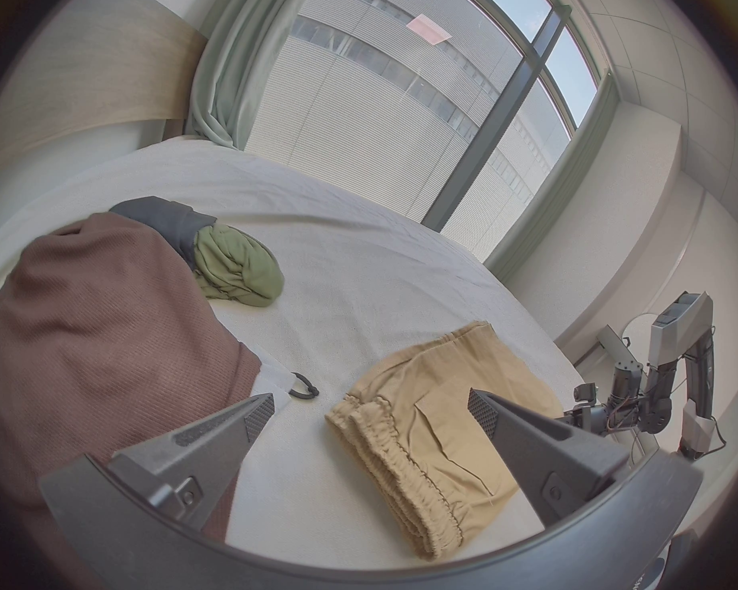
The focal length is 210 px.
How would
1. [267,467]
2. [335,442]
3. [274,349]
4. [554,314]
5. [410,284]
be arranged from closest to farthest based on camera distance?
1. [267,467]
2. [335,442]
3. [274,349]
4. [410,284]
5. [554,314]

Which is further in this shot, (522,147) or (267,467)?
(522,147)

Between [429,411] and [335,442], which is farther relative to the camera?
[429,411]

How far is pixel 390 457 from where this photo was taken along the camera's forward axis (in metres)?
0.12

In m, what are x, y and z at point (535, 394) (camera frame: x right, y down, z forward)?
(0.373, 0.225, 0.361)

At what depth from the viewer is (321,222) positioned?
1.580 feet

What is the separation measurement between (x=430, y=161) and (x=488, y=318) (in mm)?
1175

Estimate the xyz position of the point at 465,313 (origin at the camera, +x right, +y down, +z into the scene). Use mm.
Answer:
(243, 47, 495)

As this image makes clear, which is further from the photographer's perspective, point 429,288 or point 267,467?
point 429,288

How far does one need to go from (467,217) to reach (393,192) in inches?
25.07

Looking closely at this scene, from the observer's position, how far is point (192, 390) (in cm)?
10.0

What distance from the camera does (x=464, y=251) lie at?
1392 millimetres

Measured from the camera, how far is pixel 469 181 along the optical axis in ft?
4.03

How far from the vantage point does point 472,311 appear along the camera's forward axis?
0.53 m

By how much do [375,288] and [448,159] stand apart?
1379 millimetres

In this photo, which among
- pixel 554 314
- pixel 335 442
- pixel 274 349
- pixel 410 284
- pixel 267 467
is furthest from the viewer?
pixel 554 314

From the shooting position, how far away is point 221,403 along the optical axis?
10.9 cm

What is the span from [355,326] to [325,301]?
55 millimetres

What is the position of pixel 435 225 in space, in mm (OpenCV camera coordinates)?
(482, -502, 1419)

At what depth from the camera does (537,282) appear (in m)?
1.66

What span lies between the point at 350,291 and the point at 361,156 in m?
1.10

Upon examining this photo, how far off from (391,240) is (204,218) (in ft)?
1.75

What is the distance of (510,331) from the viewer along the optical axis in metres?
0.57
